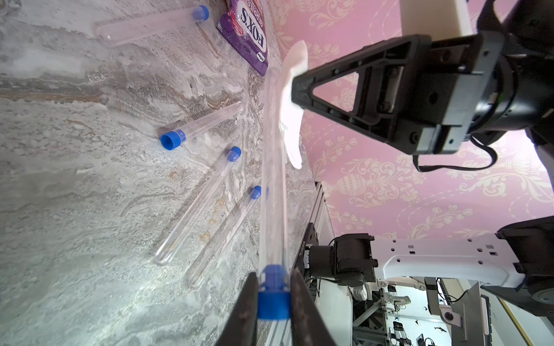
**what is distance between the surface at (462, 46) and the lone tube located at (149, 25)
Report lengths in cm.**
25.8

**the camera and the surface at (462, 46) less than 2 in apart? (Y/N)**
N.

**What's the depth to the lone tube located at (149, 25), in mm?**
195

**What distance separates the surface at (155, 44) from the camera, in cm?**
19.9

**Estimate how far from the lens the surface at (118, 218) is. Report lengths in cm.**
14.8

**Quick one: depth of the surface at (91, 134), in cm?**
14.1

